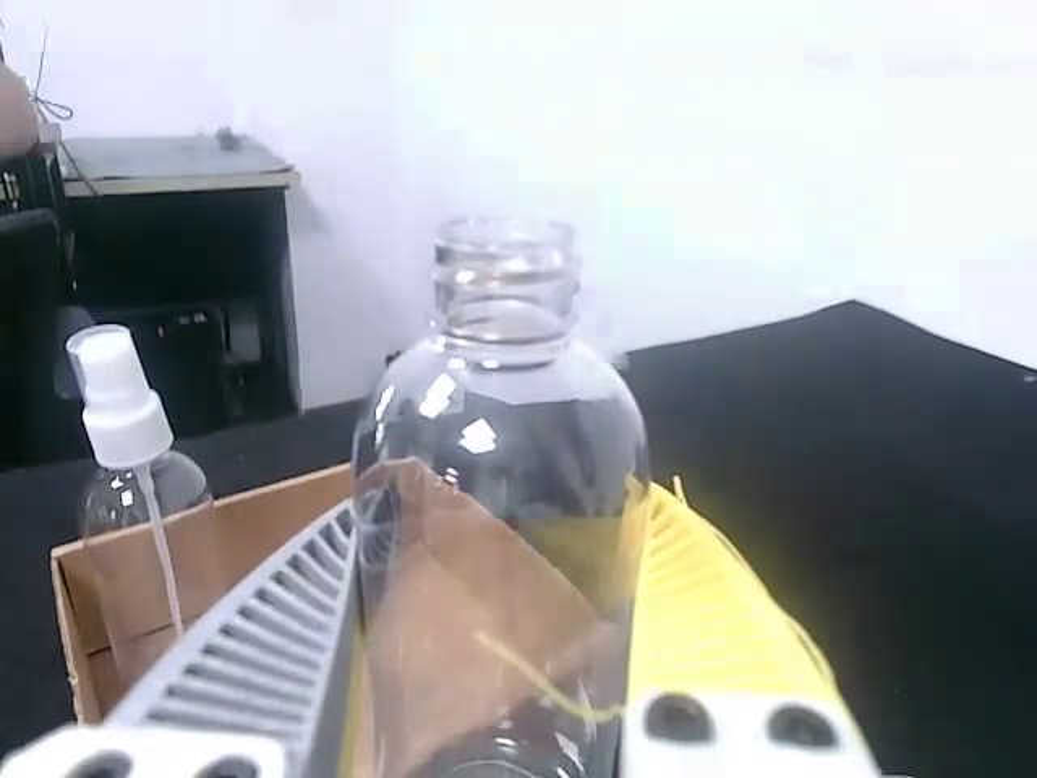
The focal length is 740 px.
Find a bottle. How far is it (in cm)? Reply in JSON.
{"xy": [503, 449], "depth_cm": 9.6}
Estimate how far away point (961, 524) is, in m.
0.431
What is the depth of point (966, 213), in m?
0.662
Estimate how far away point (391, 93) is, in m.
1.611
